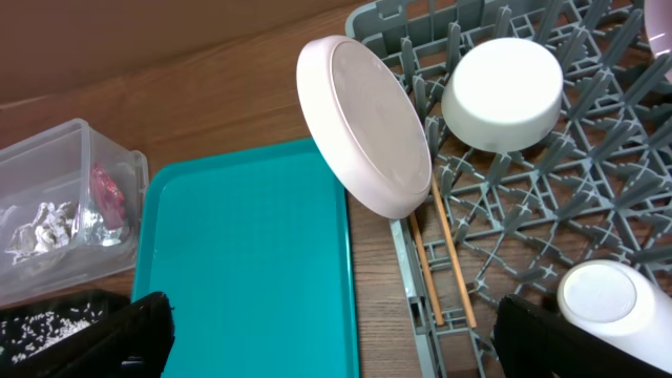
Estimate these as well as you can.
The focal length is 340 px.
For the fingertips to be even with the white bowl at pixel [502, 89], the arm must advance 265 millimeters.
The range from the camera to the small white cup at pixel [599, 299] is 238 millimeters.
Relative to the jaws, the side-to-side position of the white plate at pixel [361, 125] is 21 millimeters to the right.
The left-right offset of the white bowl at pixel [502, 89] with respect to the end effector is 161 millimeters to the right.
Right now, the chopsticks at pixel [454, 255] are 287 millimeters from the gripper tips.
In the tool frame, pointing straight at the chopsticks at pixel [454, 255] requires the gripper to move down.
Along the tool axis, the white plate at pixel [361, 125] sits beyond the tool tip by 195 millimeters.
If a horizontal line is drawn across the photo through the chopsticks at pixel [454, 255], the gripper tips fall below it.
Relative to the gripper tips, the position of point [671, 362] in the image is lower.
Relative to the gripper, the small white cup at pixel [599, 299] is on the right.
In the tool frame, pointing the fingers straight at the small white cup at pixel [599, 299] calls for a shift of 187 millimeters to the right and 100 millimeters down.
